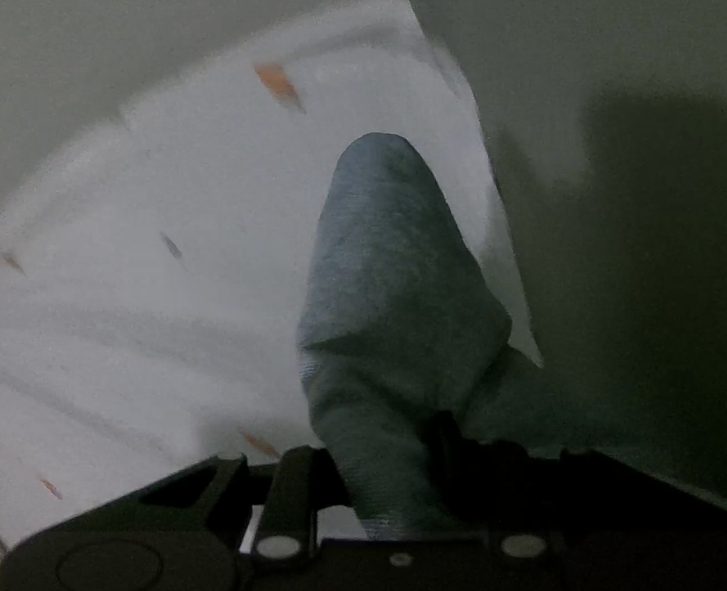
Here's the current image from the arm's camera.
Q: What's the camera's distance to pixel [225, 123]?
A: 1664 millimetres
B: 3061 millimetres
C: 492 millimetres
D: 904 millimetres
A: C: 492 millimetres
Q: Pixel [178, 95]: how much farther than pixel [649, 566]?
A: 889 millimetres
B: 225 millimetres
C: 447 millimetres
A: C: 447 millimetres
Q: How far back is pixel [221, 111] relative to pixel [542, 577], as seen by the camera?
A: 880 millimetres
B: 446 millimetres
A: B: 446 millimetres
